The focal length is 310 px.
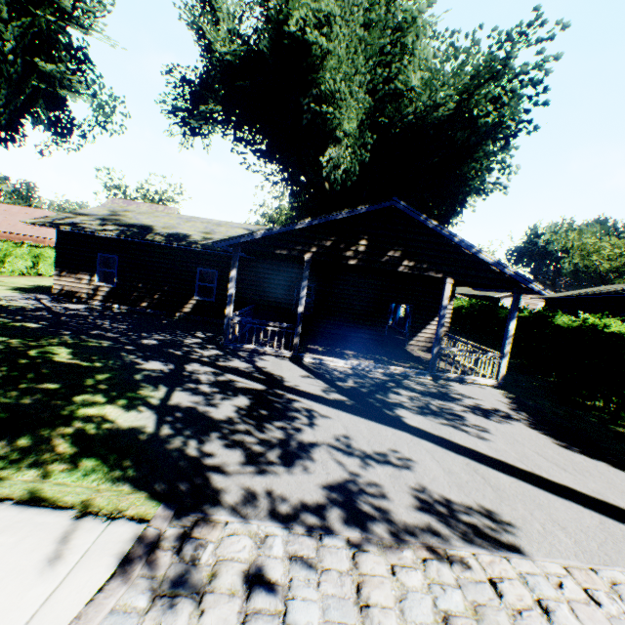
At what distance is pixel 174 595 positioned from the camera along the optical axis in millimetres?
2627

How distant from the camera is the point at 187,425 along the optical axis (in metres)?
5.52

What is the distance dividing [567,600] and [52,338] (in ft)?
40.5

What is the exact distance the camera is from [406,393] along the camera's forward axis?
30.0 feet

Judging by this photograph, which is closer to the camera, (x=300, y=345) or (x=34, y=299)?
(x=300, y=345)

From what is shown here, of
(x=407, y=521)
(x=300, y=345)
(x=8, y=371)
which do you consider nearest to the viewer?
(x=407, y=521)

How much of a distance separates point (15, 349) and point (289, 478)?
8263 mm

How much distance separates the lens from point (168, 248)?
51.3ft

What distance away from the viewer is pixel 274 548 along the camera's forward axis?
3273 millimetres

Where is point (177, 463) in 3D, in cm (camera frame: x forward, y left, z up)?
(444, 192, -214)

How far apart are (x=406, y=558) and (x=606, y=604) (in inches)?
78.7

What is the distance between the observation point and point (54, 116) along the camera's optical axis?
24.6 meters

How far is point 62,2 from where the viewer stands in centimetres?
1659

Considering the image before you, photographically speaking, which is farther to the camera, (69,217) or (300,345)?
(69,217)

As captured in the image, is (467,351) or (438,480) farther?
(467,351)

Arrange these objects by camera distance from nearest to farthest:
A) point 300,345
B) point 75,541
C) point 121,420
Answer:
1. point 75,541
2. point 121,420
3. point 300,345

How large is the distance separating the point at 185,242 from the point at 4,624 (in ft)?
46.5

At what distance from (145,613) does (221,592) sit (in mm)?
580

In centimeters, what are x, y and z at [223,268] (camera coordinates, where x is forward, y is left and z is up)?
(1577, 451, 224)

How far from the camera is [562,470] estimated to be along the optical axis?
19.3ft

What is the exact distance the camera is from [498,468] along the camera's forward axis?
5617 mm

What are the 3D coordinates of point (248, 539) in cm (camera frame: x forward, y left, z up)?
(334, 68, -243)

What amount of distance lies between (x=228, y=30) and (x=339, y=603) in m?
33.5
